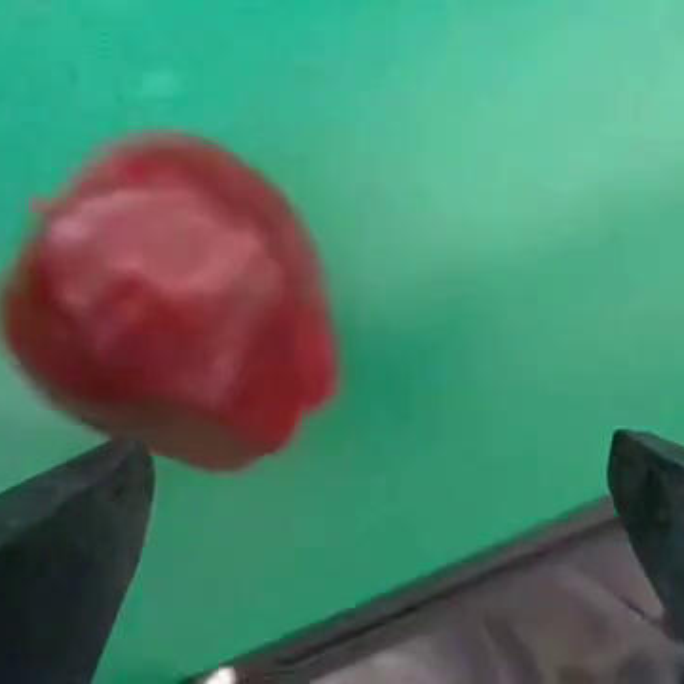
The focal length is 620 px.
The dark red fruit is approximately 2.9 inches in width.
The camera sees the dark red fruit at a depth of 4.8 inches.
